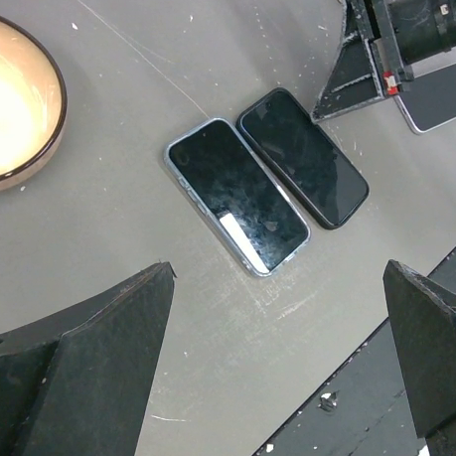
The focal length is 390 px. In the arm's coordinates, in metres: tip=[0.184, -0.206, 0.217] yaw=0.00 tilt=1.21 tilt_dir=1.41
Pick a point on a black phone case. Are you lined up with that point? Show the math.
Black phone case: at (276, 171)
Where the gripper would land if it went straight down: (187, 312)
Gap right in the image ≈ 0.077 m
Gap up in the image ≈ 0.140 m
Image right, in the arm's axes = (cos(yaw), sin(yaw)) = (cos(0.00), sin(0.00)) = (1.000, 0.000)
Image up, in the arm's axes = (-sin(yaw), cos(yaw)) = (0.000, 1.000)
Move = gap right * image right + gap up * image up = 0.077 * (1.000, 0.000) + 0.140 * (0.000, 1.000) = (0.077, 0.140) m
Goal = tip + move = (0.184, -0.206) + (0.077, 0.140) = (0.261, -0.066) m
Distance to move = sqrt(0.077^2 + 0.140^2) = 0.160 m
Lined up (within 0.02 m)? 0.160 >= 0.02, so no
